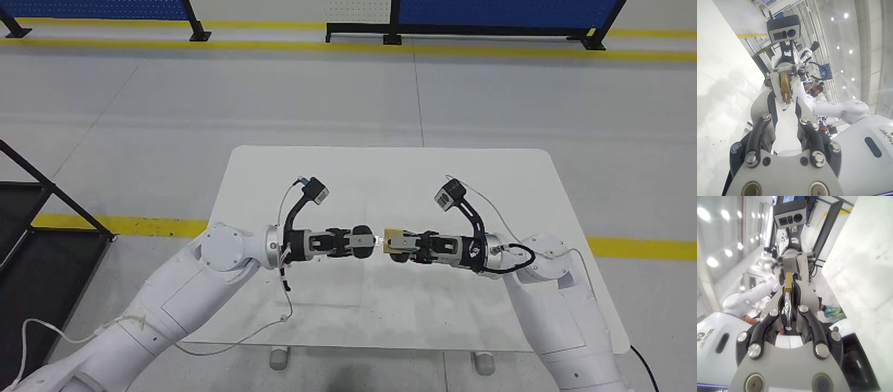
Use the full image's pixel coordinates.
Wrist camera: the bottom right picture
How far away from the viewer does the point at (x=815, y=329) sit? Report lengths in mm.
73 millimeters

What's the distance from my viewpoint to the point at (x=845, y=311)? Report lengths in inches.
13.3 inches

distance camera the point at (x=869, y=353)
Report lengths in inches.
8.9 inches

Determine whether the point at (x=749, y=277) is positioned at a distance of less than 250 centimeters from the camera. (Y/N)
N

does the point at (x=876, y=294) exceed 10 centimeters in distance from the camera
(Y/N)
Y

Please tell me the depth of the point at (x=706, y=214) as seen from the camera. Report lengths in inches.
85.3 inches

